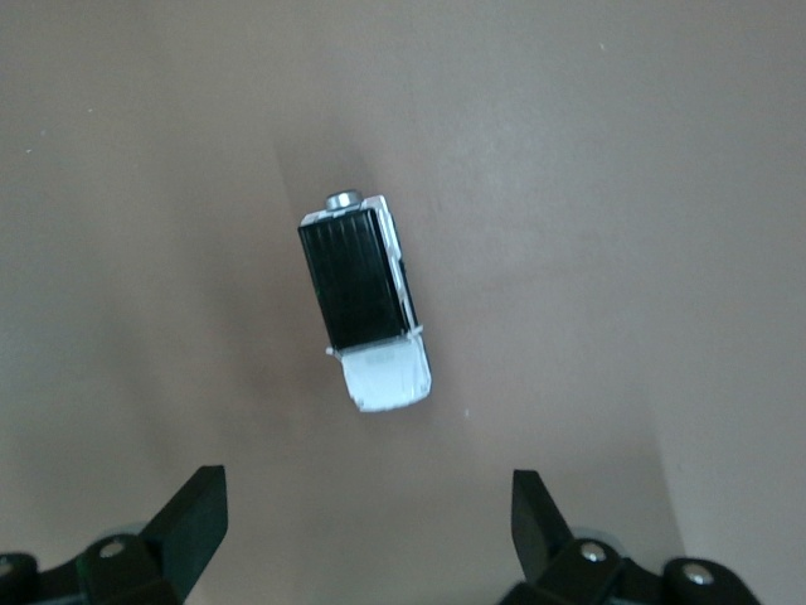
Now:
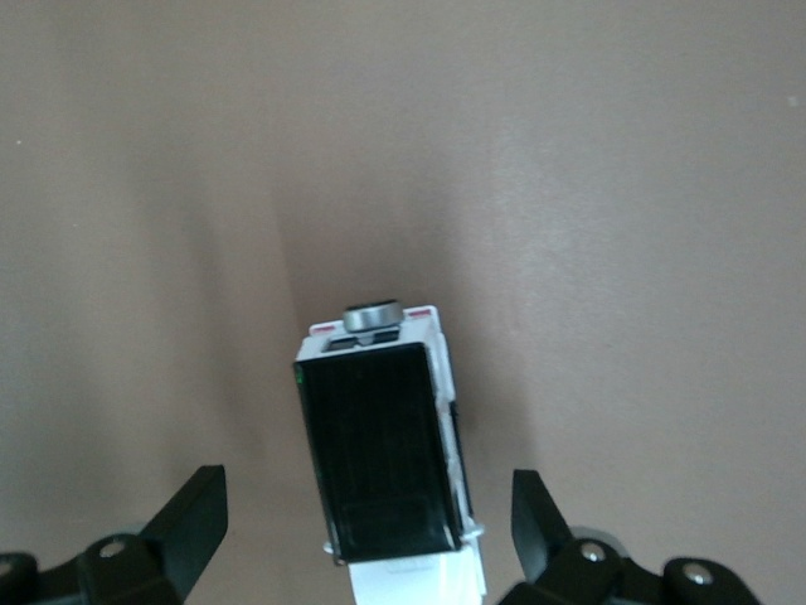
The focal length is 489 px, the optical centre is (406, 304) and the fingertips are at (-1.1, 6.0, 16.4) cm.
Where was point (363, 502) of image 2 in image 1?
[347, 308]
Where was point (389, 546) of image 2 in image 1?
[364, 334]
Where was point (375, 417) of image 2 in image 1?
[347, 253]
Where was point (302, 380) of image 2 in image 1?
[304, 237]
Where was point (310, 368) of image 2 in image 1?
[307, 230]
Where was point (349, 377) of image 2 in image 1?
[331, 233]
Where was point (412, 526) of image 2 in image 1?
[377, 321]
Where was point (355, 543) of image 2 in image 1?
[344, 336]
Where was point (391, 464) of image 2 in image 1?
[359, 281]
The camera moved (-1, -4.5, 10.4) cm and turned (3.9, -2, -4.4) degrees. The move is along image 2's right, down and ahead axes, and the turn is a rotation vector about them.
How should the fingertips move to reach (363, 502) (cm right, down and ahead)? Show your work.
Same point in image 1: (347, 308)
Lens distortion: small
With the camera's turn undone = (347, 308) rotated by (-3.9, 2, 4.4) degrees = (363, 337)
Parallax in y = 337 - 502 = -165 px
Pixels from centre = 337 - 304 = 33 px
Depth = (focal length · move down - pixels from centre · move ahead) / parallax = (489 · (-4.5) - 33 · 10.4) / (-165) = (-2200.5 - 343.2) / (-165) = -2543.7 / (-165) = 15.4 cm
Right of the camera = (x - centre x) · depth / focal length = (363 - 406) · 15.4 / 489 = -1.4 cm
Down from the camera = (y - centre y) · depth / focal length = (502 - 304) · 15.4 / 489 = 6.2 cm
From the fingertips = (right, down, depth) - fingertips = (-1.4, 6.2, 15.4) - (-1.1, 6.0, 16.4) = (-0.3, 0.2, -1.0) cm
Between the fingers? yes
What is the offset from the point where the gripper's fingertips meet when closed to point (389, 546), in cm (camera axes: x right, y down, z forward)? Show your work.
Same point in image 1: (364, 334)
Lens distortion: small
With the camera's turn undone = (364, 334) rotated by (-3.9, 2, 4.4) degrees = (377, 365)
Parallax in y = 365 - 546 = -181 px
Pixels from centre = 365 - 304 = 61 px
Depth = (focal length · move down - pixels from centre · move ahead) / parallax = (489 · (-4.5) - 61 · 10.4) / (-181) = (-2200.5 - 634.4) / (-181) = -2834.9 / (-181) = 15.7 cm
Right of the camera = (x - centre x) · depth / focal length = (389 - 406) · 15.7 / 489 = -0.5 cm
Down from the camera = (y - centre y) · depth / focal length = (546 - 304) · 15.7 / 489 = 7.8 cm
From the fingertips = (right, down, depth) - fingertips = (-0.5, 7.8, 15.7) - (-1.1, 6.0, 16.4) = (0.6, 1.8, -0.7) cm
Between the fingers? maybe
